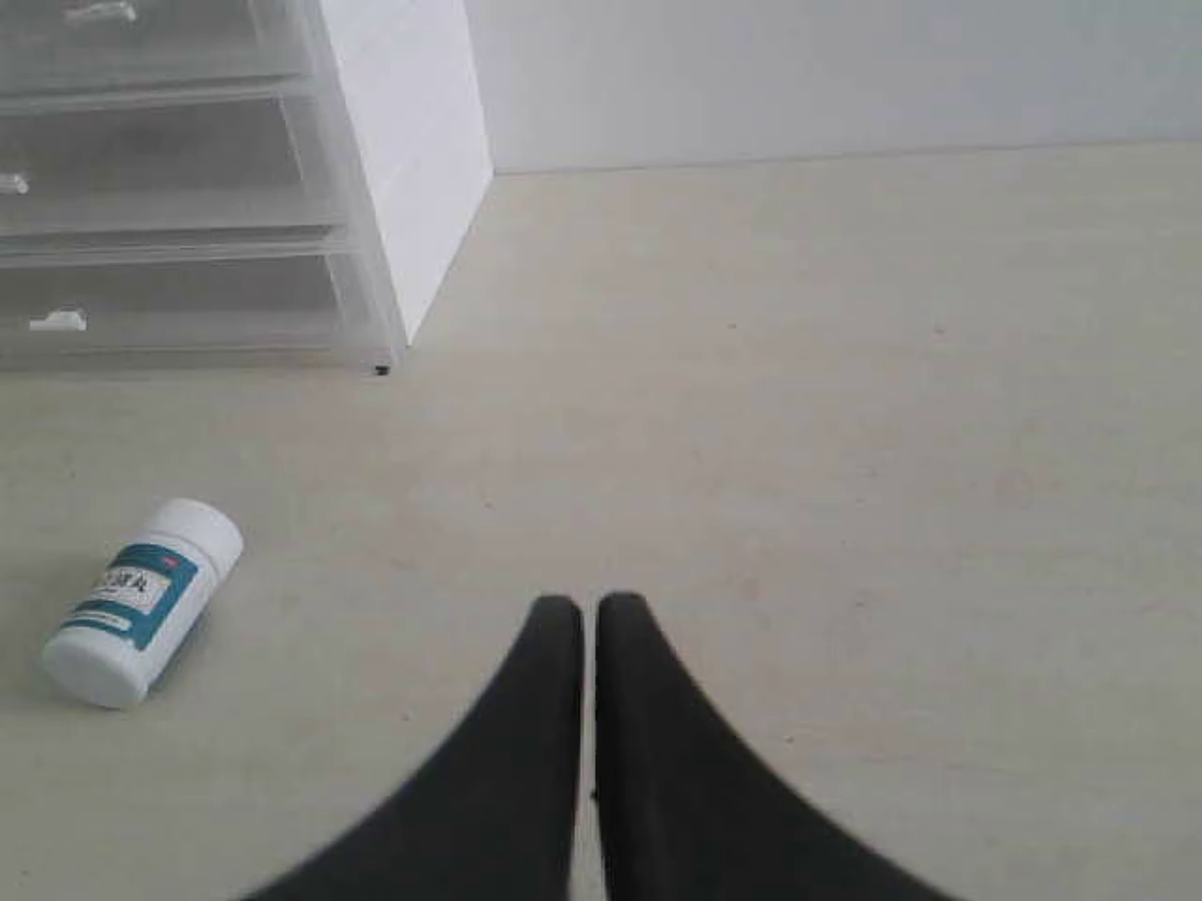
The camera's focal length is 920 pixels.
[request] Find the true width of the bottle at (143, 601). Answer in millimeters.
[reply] 37 millimeters
